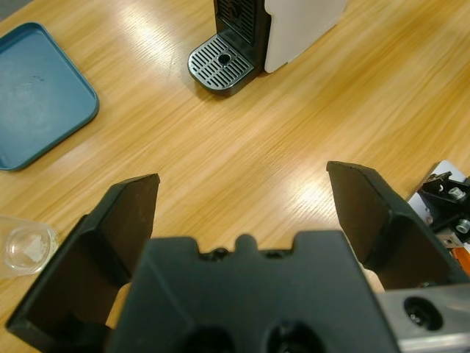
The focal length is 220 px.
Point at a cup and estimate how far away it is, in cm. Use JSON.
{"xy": [26, 245], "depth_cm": 27.2}
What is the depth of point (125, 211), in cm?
8.4
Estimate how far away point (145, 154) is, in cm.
30.8
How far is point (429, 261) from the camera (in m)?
0.061
